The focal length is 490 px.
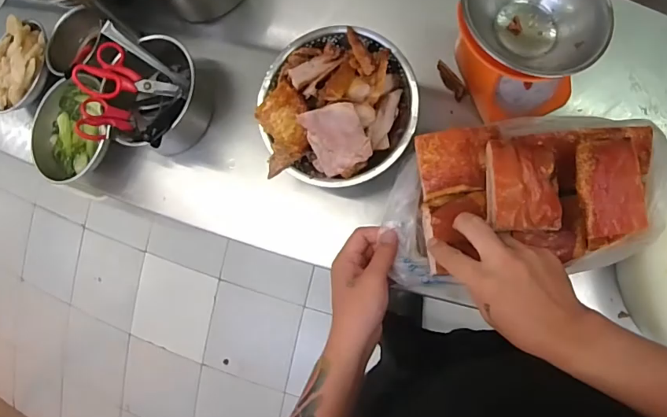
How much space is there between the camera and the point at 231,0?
729 millimetres

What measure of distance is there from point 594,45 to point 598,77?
0.195 metres

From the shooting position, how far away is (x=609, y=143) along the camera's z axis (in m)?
0.441

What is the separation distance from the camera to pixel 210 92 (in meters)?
0.727

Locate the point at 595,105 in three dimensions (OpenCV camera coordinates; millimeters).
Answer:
(388, -157, 640)

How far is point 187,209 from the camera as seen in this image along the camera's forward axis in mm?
729

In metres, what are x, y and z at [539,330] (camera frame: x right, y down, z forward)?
(0.177, 0.110, 0.390)

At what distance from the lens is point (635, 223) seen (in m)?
0.433

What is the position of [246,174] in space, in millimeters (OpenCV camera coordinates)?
(-128, -48, 702)

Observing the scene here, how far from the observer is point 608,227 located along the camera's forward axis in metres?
0.449

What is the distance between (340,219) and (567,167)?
314mm

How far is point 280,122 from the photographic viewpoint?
22.93 inches

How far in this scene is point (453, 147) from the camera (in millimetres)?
508

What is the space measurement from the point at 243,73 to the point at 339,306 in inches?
16.39

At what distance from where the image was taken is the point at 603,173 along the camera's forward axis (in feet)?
1.466
